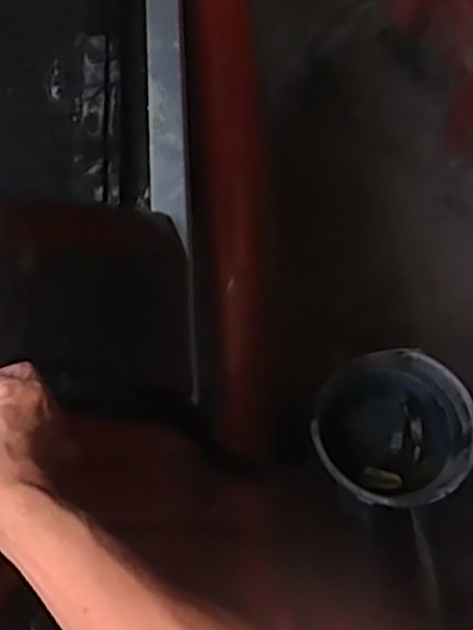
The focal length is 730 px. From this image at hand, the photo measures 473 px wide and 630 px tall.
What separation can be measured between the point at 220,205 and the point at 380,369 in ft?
1.459

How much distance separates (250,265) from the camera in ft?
4.246

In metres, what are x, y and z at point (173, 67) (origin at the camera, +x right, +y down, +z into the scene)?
(-0.092, -0.360, 1.055)

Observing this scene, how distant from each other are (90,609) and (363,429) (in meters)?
1.080

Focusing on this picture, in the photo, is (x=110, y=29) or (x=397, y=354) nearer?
(x=110, y=29)

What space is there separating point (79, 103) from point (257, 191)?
14.25 inches

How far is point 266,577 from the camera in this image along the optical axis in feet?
3.731

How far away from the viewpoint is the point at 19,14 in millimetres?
1122

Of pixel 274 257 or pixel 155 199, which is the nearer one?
pixel 155 199

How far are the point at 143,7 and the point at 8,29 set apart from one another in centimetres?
21.4

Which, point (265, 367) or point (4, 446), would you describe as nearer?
point (4, 446)

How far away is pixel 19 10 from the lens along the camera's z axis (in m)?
1.127

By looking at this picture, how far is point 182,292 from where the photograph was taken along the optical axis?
936 millimetres

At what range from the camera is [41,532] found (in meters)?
0.439

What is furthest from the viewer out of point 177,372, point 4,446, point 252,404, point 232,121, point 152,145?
point 252,404

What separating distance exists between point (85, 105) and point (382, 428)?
0.844m

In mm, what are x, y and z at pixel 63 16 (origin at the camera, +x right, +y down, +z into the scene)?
(-268, -463, 1117)

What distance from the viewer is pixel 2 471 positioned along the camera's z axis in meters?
0.460

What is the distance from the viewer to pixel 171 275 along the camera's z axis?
937 millimetres

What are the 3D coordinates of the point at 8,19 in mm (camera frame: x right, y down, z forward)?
(-354, -459, 1117)

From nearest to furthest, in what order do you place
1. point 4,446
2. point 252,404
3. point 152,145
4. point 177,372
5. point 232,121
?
point 4,446 < point 177,372 < point 152,145 < point 232,121 < point 252,404

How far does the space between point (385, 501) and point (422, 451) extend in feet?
0.689

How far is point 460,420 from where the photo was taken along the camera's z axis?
129.0 centimetres
